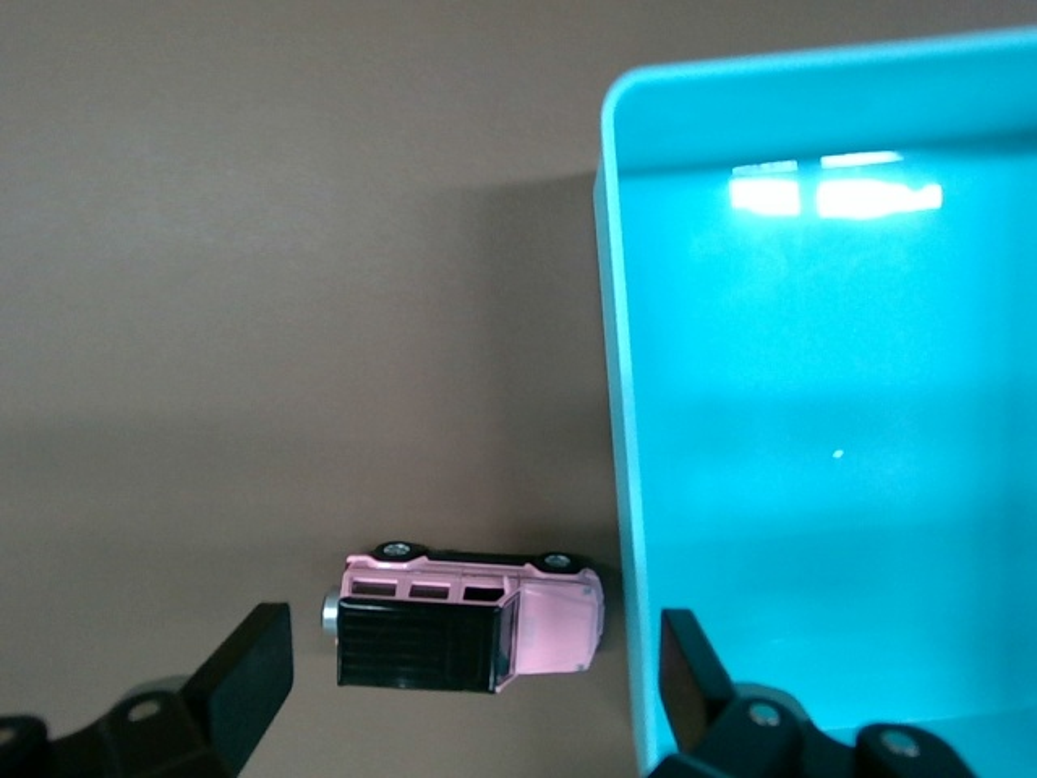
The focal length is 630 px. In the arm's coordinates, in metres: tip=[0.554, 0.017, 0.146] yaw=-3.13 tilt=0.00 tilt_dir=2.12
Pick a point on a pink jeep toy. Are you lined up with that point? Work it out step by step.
Pink jeep toy: at (418, 616)
Going straight down, the gripper lands at: (497, 475)
Gap right in the picture ~ -0.035 m
Gap up in the picture ~ -0.051 m
Picture right, in the arm's axes = (cos(yaw), sin(yaw)) = (cos(-3.13), sin(-3.13)) = (-1.000, -0.012)
Picture up, in the arm's axes = (-sin(yaw), cos(yaw)) = (0.012, -1.000)
Move = gap right * picture right + gap up * picture up = -0.035 * (-1.000, -0.012) + (-0.051) * (0.012, -1.000) = (0.034, 0.051) m
New position = tip + move = (0.554, 0.017) + (0.034, 0.051) = (0.588, 0.068) m
Length of the move = sqrt(0.034**2 + 0.051**2) = 0.061 m
Lined up (within 0.02 m)? 0.061 >= 0.02, so no
